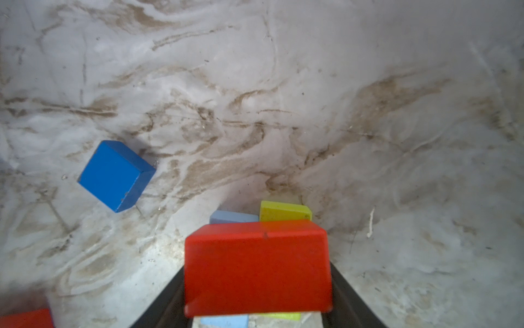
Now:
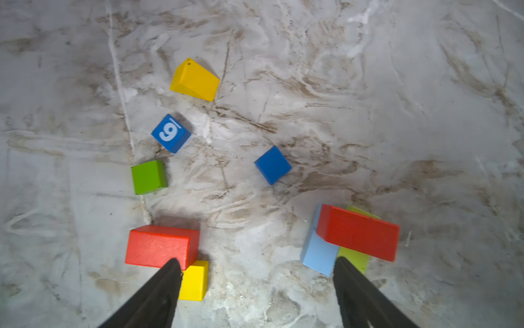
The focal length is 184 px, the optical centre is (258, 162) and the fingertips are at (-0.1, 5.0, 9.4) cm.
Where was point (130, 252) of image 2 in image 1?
out of view
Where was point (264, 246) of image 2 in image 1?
[150, 301]
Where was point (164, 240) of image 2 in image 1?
out of view
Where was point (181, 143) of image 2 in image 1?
out of view
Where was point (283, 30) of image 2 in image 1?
out of view
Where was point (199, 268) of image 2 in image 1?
out of view
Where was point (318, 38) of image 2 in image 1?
out of view
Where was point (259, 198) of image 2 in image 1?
[122, 232]
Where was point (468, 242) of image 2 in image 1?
[469, 200]
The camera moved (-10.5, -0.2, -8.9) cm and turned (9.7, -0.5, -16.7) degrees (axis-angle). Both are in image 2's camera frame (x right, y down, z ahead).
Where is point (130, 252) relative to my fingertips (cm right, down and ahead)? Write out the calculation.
In image 1: out of view, so can't triangulate
Estimated depth ≈ 17.7 cm
Right of the camera ≈ -12.3 cm
Down from the camera ≈ 8.1 cm
From the fingertips = (right, down, depth) - fingertips = (-12.3, 8.1, 17.7) - (-0.1, 5.0, 9.4) = (-12.2, 3.1, 8.3) cm
Between the fingers? no
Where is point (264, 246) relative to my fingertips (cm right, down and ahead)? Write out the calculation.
In image 1: (150, 301)
Lens distortion: small
Without the rotation = (150, 301) rotated by (-9.7, 0.5, 16.7) degrees = (92, 311)
Disparity in x = 92 - 264 = -172 px
Pixels from centre = 92 - 258 = -166 px
Depth = (focal length · move right - pixels from centre · move ahead) / disparity = (184 · (-10.5) - (-166) · (-8.9)) / (-172) = (-1932 - 1477.4) / (-172) = -3409.4 / (-172) = 19.8 cm
Right of the camera ≈ 0.7 cm
Down from the camera ≈ 8.5 cm
From the fingertips = (right, down, depth) - fingertips = (0.7, 8.5, 19.8) - (-0.1, 5.0, 9.4) = (0.8, 3.5, 10.4) cm
Between the fingers? no
